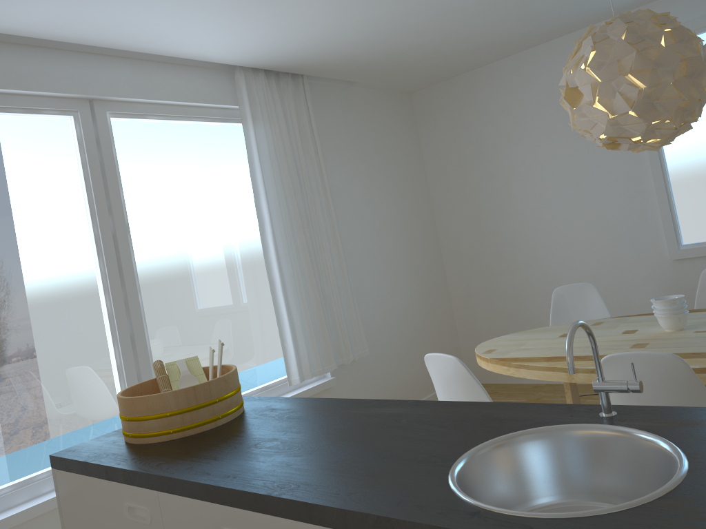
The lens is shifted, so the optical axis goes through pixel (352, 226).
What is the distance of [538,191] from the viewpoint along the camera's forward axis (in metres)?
4.94

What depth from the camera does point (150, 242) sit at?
3490 mm

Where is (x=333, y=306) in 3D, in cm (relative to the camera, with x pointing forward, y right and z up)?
(426, -14, -56)

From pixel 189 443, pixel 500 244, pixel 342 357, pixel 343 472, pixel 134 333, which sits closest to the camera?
pixel 343 472

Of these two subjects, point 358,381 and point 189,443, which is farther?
point 358,381

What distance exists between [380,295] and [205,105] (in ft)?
6.52

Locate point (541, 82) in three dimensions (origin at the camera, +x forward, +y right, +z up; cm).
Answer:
(484, 149, 114)

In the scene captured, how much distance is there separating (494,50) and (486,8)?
1.00 m

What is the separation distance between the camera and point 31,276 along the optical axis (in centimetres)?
298

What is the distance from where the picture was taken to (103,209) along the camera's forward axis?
328 cm

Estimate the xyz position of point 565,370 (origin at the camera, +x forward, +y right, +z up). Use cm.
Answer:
(262, 91, -62)

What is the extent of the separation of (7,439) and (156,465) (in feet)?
5.51

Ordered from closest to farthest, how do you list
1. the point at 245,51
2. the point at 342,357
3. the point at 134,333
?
1. the point at 134,333
2. the point at 245,51
3. the point at 342,357

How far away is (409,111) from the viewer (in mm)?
5560

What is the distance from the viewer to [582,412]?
4.38ft

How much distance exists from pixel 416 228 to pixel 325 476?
4.17 meters

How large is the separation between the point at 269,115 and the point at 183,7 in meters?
1.24

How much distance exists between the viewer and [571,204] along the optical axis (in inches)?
188

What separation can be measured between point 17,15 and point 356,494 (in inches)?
104

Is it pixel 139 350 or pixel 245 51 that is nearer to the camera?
pixel 139 350

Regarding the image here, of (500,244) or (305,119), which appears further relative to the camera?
(500,244)

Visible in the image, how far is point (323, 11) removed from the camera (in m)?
3.34

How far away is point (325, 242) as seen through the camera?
4.32m
